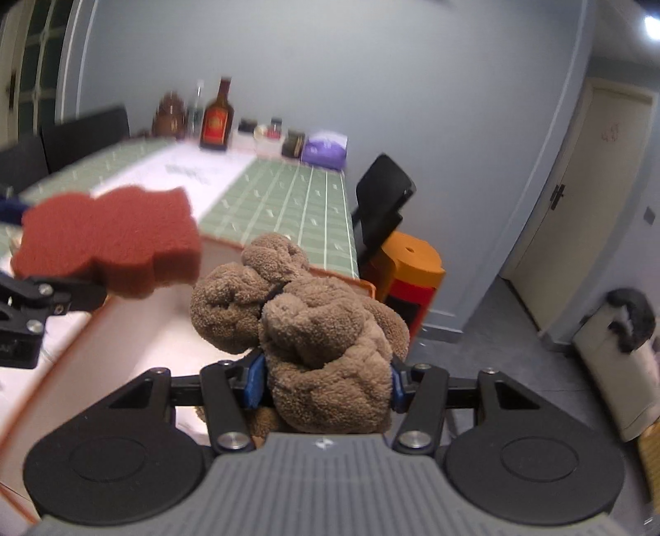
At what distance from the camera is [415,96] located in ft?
3.138

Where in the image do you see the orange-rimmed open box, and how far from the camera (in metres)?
[158,335], 0.310 metres

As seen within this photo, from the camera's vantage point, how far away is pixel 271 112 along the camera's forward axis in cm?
100.1

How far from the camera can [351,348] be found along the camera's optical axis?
110 millimetres

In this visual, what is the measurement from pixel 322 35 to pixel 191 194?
29.46 inches

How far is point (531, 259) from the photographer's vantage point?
87.18 inches

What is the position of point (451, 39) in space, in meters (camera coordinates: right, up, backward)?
(0.461, 0.874, -0.810)

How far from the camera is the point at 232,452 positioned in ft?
0.175

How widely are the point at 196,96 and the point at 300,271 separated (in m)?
1.107

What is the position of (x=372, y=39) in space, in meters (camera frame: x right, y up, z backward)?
(0.164, 0.835, -0.839)

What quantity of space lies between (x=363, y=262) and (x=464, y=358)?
117.5 cm

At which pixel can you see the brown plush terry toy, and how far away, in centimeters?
(318, 342), 10.8 centimeters

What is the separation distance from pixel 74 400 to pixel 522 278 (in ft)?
9.385

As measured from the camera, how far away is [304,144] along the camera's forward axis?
3.328 ft

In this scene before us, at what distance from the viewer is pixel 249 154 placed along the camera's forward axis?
3.153ft

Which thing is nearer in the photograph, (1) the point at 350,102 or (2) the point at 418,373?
(2) the point at 418,373

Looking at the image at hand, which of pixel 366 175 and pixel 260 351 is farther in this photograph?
pixel 366 175

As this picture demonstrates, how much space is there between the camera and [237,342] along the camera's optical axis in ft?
0.455

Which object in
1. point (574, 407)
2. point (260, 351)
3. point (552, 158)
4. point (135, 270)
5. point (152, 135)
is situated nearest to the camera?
point (260, 351)
